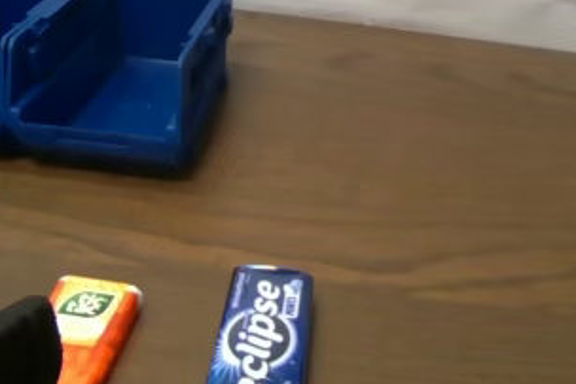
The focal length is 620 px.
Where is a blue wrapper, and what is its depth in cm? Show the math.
Pixel: (260, 352)
Edge pixels: (214, 352), (307, 362)
Span in the image = sqrt((307 - 214)**2 + (362 - 352)**2) = 94 px
Physical span ~ 3.7 cm
Distance = focal length * physical span / span in the image = 620 * 3.7 / 94 = 24.4 cm
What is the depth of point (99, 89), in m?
0.448
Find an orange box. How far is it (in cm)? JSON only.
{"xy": [108, 307], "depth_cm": 26.9}
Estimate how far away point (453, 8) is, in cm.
59.9
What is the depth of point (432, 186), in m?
0.407
